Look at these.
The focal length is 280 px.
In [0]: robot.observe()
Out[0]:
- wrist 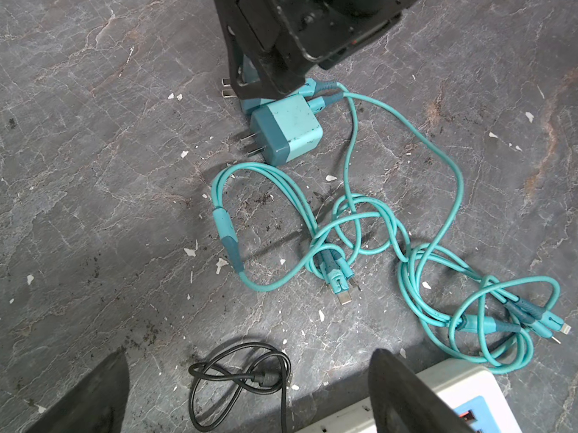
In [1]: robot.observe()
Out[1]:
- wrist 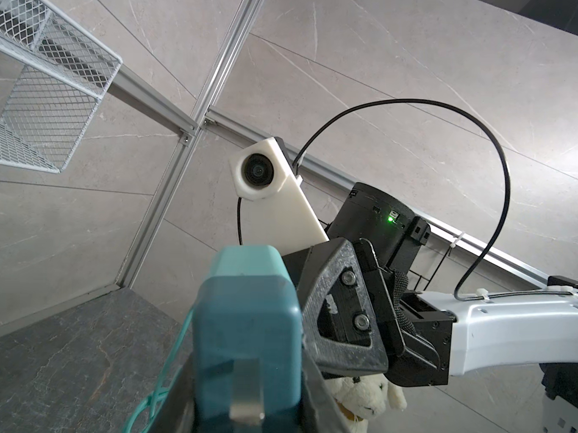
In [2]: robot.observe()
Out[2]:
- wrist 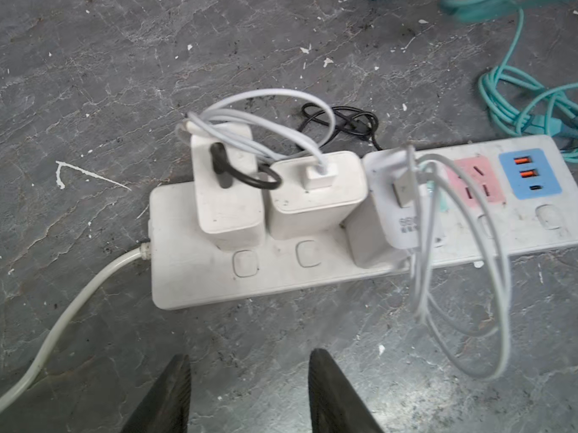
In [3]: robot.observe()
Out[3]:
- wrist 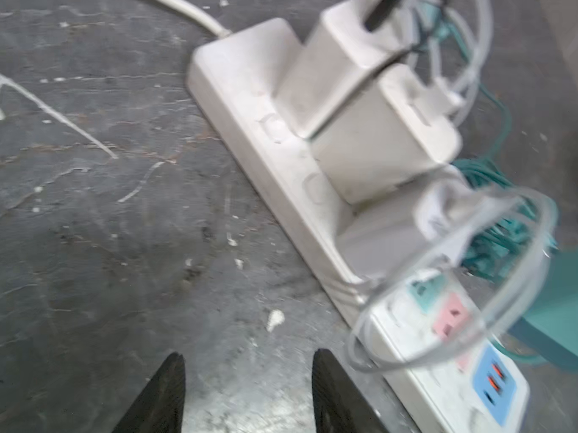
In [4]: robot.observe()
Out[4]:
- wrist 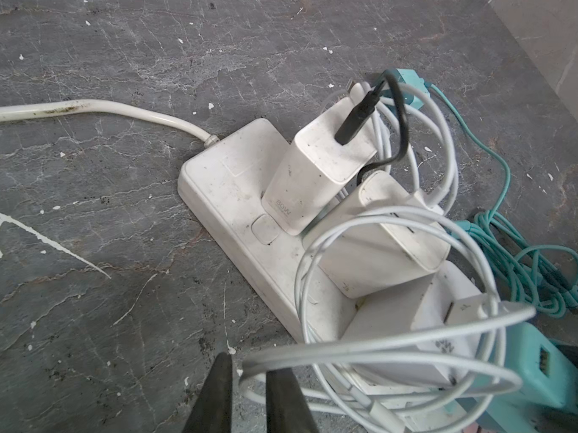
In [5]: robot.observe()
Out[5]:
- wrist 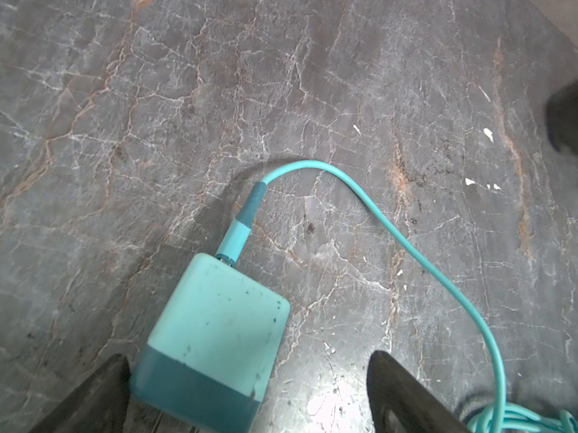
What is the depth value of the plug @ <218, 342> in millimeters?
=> roughly 90mm
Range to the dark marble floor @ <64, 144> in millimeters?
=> roughly 105mm
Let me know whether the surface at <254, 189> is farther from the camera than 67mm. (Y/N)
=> Y
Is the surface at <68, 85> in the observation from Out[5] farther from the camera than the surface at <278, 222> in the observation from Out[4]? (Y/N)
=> N
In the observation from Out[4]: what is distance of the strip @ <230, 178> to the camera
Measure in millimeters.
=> roughly 174mm
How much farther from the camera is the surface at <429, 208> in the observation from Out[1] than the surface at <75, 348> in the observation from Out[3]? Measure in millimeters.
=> 575mm
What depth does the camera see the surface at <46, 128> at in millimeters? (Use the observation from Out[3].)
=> roughly 132mm
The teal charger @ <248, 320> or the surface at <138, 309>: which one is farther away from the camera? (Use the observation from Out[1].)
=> the surface at <138, 309>
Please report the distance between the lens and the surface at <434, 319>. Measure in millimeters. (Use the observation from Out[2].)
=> roughly 220mm
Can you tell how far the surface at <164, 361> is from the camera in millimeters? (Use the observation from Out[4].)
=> roughly 147mm
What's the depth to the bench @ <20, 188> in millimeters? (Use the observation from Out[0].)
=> roughly 189mm
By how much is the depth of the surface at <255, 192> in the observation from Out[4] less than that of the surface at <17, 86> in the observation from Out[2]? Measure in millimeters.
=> 46mm
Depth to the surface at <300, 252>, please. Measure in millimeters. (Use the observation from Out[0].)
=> roughly 221mm
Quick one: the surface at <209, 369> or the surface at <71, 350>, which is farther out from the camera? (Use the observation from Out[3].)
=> the surface at <209, 369>
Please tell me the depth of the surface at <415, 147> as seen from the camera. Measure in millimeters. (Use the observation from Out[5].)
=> roughly 190mm
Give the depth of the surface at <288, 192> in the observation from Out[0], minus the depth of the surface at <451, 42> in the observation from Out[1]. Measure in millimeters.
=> -461mm
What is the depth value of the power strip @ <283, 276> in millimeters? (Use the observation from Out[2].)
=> roughly 183mm
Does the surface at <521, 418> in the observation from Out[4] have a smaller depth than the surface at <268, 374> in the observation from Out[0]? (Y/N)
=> Y
